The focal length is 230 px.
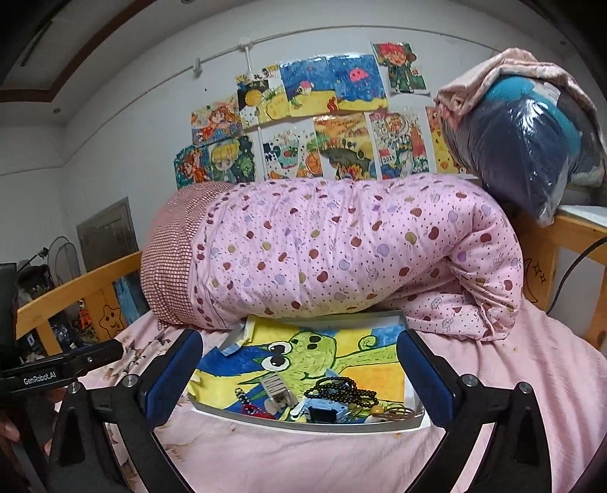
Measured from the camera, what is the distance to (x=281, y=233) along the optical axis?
0.460m

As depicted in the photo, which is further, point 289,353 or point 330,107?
point 330,107

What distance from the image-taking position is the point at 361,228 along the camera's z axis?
0.369 m

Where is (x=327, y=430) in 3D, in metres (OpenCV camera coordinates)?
(0.034, 0.204, 0.233)

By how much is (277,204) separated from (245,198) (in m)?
0.096

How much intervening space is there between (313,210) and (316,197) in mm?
49

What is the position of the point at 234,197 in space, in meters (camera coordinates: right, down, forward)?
(-0.172, -0.178, 0.584)

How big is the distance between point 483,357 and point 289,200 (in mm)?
483

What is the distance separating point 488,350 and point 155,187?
1.582m

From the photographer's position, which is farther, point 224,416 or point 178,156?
point 178,156

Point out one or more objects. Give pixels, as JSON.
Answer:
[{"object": "black bead bracelet", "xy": [343, 389]}]

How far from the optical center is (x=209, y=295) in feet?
1.476

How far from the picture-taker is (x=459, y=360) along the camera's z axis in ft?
0.922

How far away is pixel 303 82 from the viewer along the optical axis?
2.907 feet

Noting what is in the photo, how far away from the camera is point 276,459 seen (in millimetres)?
208

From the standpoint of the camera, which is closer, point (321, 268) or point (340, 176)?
point (321, 268)

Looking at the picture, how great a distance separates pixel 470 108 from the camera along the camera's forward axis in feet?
1.002

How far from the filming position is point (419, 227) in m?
0.318
